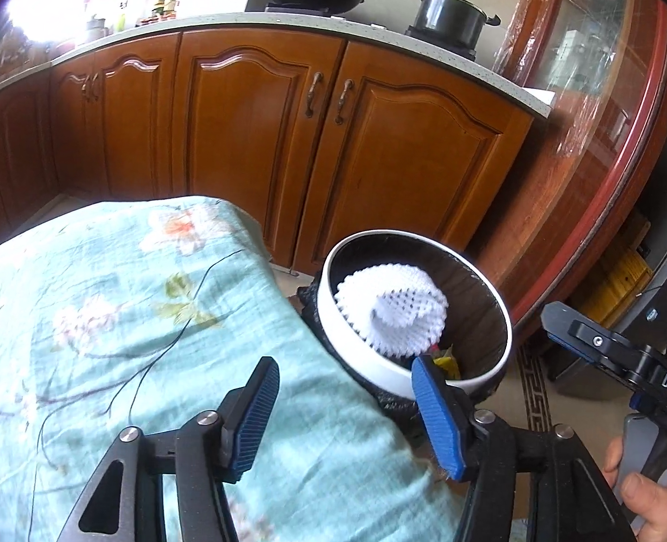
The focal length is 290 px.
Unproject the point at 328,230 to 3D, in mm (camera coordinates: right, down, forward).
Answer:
(-14, -107, 752)

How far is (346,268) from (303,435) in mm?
162

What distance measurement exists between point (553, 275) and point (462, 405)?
21.76 inches

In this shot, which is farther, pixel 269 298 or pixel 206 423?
pixel 269 298

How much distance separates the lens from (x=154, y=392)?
144mm

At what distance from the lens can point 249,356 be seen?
18.0cm

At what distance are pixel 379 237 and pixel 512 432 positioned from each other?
24.7 centimetres

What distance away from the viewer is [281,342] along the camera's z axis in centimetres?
19.5

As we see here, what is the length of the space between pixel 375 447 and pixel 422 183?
0.58 metres

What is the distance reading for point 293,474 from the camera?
0.13 meters

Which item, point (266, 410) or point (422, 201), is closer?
point (266, 410)

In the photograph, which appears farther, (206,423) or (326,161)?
(326,161)

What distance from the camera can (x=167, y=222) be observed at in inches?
10.40

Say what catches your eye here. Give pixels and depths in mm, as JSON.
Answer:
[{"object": "pale turquoise floral cloth", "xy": [108, 304], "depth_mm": 178}]

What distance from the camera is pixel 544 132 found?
0.51 meters

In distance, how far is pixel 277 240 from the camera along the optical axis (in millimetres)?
811

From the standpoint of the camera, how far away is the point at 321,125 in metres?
0.58

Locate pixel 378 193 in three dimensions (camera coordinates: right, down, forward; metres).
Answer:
(0.104, -0.183, 0.655)
